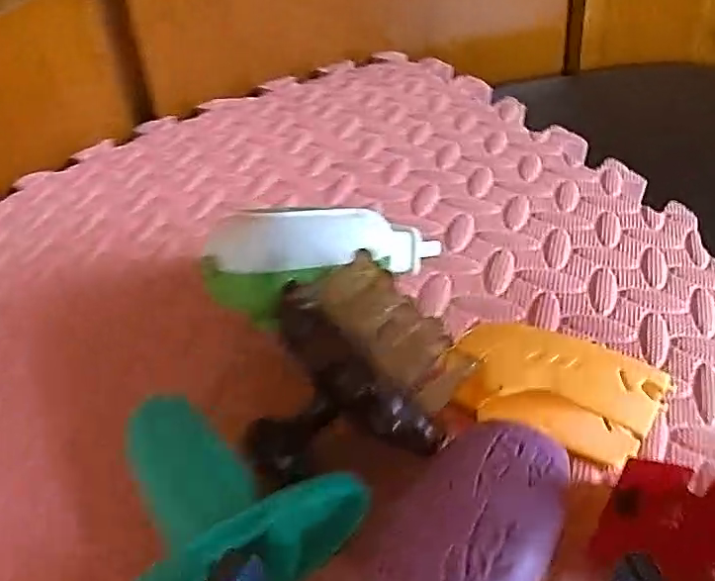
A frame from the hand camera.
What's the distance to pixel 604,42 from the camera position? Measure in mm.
541 mm
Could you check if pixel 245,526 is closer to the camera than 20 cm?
Yes
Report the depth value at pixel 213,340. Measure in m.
0.235 m
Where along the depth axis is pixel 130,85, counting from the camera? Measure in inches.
15.3 in
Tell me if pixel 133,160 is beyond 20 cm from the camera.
Yes
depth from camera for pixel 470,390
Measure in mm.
176 mm
